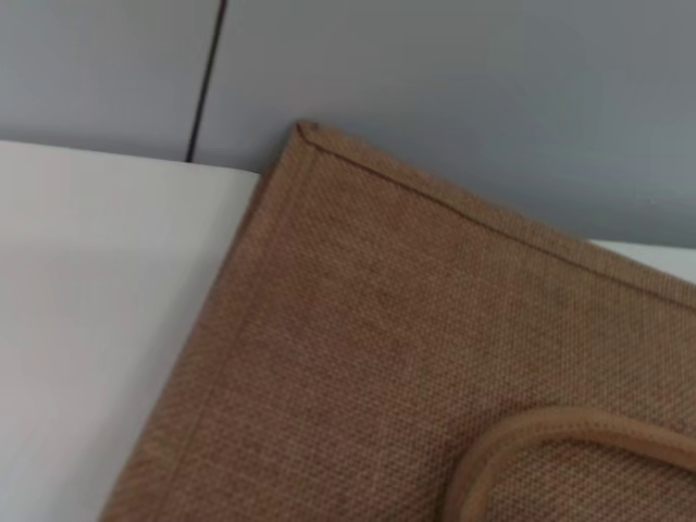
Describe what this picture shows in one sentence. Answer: A brown woven fabric bag with a tan, curved handle lies on a white surface in front of a grey panel with a dark vertical seam.
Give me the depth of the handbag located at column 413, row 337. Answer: approximately 27.4 centimeters
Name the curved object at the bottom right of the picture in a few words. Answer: A tan bag handle
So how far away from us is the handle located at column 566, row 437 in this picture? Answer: approximately 26.5 centimeters
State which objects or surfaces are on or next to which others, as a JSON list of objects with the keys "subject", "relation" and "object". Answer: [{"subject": "brown woven bag", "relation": "on", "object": "white surface"}, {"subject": "white surface", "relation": "next to", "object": "grey panel"}]
